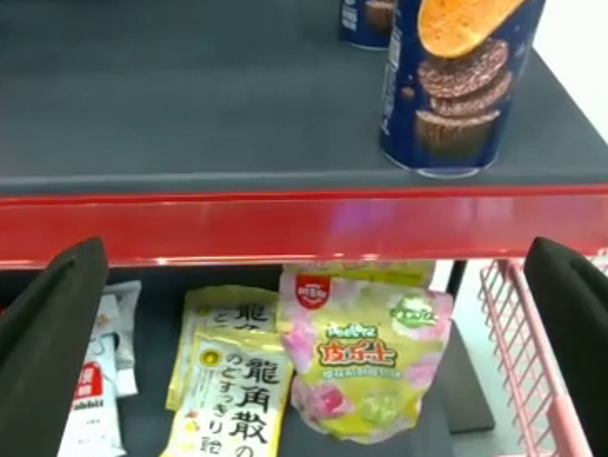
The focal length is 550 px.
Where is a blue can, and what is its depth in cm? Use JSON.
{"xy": [457, 67], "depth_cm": 24.9}
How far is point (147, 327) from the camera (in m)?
0.75
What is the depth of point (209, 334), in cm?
70.7
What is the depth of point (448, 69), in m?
0.25
